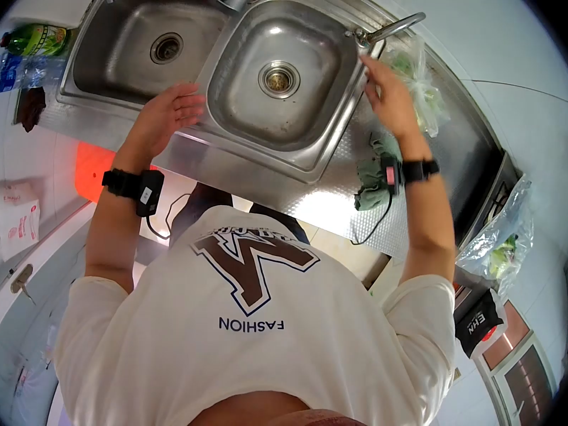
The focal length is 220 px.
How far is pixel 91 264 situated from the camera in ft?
0.755

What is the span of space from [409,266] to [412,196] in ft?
0.367

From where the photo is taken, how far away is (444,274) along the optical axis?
0.248 meters

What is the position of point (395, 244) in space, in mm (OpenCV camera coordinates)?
(326, 89, 572)

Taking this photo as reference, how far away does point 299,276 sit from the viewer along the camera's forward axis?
0.237m

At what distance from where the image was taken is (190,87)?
0.297m

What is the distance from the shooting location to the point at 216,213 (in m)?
0.466

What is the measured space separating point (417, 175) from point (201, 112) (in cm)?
39.7

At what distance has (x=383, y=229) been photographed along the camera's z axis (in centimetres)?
55.8

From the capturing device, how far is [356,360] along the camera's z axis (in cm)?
15.8

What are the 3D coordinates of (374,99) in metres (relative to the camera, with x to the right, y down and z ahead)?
(0.153, -0.189, 0.304)

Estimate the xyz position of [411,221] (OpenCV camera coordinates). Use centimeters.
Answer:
(21.1, 1.2, 31.6)

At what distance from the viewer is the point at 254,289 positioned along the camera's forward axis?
0.722 ft

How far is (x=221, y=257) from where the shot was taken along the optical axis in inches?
9.68
